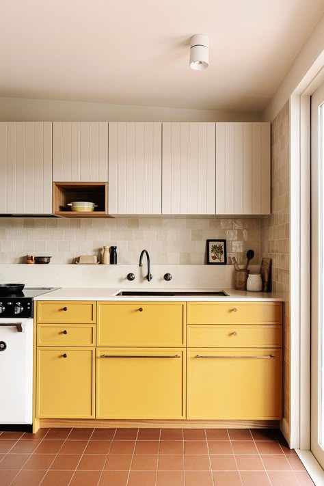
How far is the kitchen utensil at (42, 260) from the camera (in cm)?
314.8
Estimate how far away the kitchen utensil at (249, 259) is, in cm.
312.7
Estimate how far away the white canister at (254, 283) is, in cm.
287.5
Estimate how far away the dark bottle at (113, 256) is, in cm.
316.6
